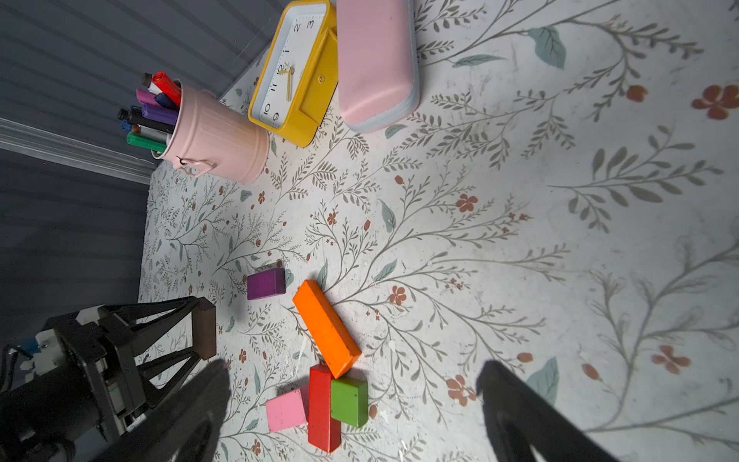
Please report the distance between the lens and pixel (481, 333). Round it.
~0.18 metres

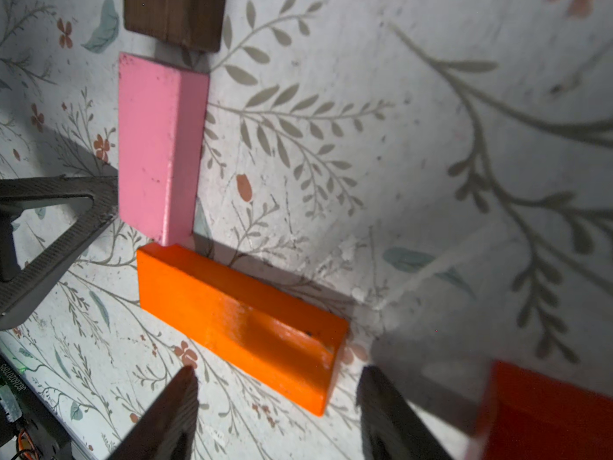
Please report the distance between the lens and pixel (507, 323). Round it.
~0.08 metres

